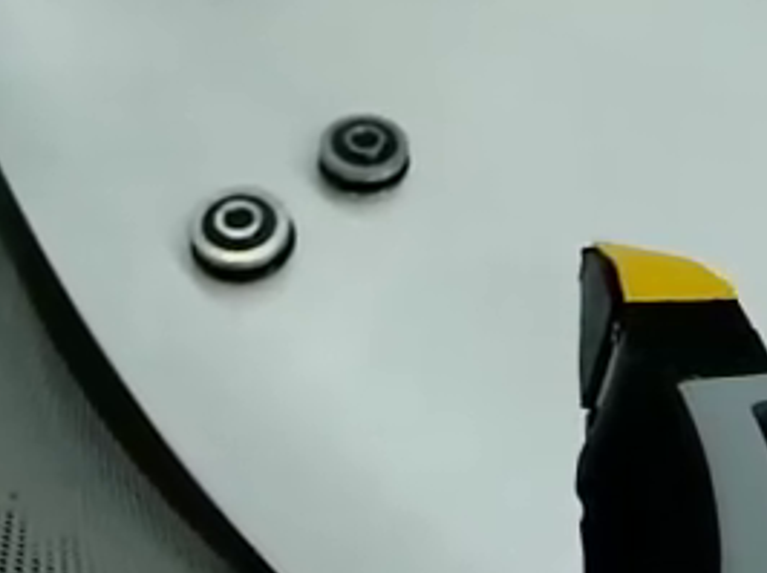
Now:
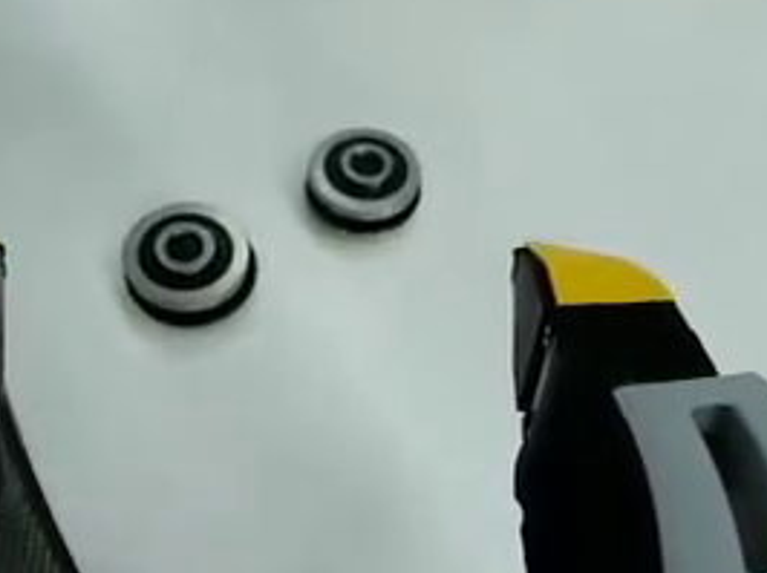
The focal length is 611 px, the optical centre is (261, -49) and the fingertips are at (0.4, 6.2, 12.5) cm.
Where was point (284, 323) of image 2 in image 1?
[321, 273]
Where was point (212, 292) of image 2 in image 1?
[263, 252]
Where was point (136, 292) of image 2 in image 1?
[202, 258]
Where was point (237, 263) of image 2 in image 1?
[280, 228]
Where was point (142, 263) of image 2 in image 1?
[206, 234]
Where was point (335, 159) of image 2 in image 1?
[340, 139]
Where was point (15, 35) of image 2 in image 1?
[35, 71]
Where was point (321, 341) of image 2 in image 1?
[354, 288]
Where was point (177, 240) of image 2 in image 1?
[232, 214]
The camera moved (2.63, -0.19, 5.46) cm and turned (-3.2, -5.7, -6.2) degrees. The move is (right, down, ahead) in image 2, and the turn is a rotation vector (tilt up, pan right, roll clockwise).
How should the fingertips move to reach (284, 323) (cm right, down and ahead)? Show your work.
Same point in image 1: (321, 273)
Lens distortion: too large to triangulate
Depth: about 17.4 cm
Right of the camera: about 0.7 cm
Down from the camera: about 12.3 cm
Offset = (right, down, depth) - fingertips = (0.7, 12.3, 17.4) - (0.4, 6.2, 12.5) = (0.3, 6.1, 4.9) cm
Between the fingers? no
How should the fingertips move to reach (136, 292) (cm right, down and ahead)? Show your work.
Same point in image 1: (202, 258)
Lens distortion: significant, but it mostly cancels in the depth
Without the rotation = (202, 258) rotated by (3.2, 5.7, 6.2) degrees = (234, 210)
Shift in x = 234 - 136 = 98 px
Pixels from centre = 234 - 261 = -27 px
Depth = (focal length * move right - pixels from centre * move ahead) / shift = (611 * 2.63 - (-27) * 5.46) / 98 = (1606.93 - (-147.42)) / 98 = 1754.35 / 98 = 17.9 cm
Right of the camera: about -4.2 cm
Down from the camera: about 11.4 cm
Offset = (right, down, depth) - fingertips = (-4.2, 11.4, 17.9) - (0.4, 6.2, 12.5) = (-4.6, 5.2, 5.4) cm
Between the fingers? no
